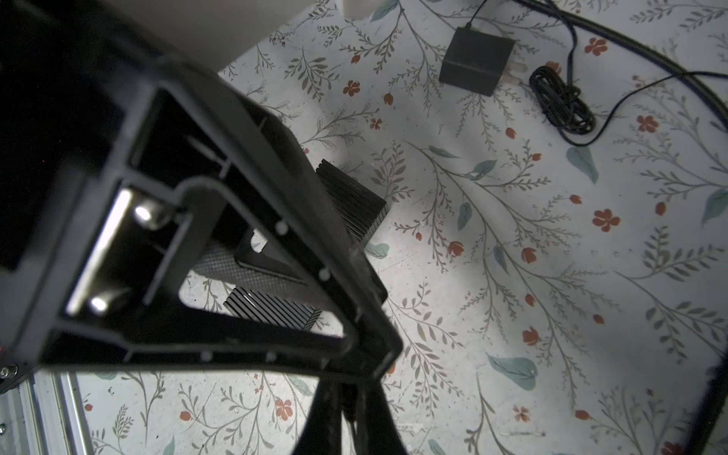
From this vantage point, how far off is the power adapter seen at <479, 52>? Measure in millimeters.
The z-distance from the camera to the power adapter seen at <479, 52> is 209 mm.
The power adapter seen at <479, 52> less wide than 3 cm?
no
